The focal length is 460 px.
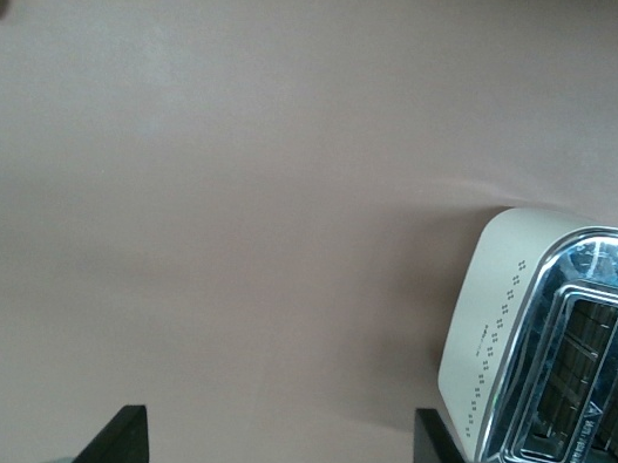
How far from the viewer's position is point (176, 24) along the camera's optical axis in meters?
0.503

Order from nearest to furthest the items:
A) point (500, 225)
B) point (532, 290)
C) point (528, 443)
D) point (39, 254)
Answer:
point (532, 290) → point (528, 443) → point (500, 225) → point (39, 254)

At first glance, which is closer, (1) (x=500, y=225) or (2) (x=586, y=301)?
(2) (x=586, y=301)

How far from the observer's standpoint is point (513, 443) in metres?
0.362

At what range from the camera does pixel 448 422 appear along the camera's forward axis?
1.791ft

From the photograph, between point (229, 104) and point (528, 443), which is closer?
point (528, 443)

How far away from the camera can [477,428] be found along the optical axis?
38.0 cm

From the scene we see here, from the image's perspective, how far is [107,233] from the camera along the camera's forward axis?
1.778 feet

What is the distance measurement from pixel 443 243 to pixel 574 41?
9.81 inches

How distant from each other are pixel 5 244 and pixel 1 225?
23mm

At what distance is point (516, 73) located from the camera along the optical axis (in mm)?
485

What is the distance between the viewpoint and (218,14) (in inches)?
19.61

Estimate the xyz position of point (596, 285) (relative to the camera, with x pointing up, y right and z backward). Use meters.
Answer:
(-0.040, 0.216, -0.333)

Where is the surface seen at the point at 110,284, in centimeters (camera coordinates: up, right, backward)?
(-6.4, -24.1, -55.1)

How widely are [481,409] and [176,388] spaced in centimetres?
36.8

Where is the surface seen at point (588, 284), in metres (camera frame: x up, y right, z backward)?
(-0.040, 0.209, -0.334)

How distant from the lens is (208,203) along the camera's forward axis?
528 millimetres

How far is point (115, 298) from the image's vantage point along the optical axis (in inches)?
21.76

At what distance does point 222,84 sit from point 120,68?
0.116 m

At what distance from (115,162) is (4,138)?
5.32 inches

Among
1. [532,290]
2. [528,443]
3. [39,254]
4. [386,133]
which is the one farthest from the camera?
[39,254]

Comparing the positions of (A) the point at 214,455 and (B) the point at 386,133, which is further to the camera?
(A) the point at 214,455

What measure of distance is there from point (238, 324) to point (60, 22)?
39.3 cm
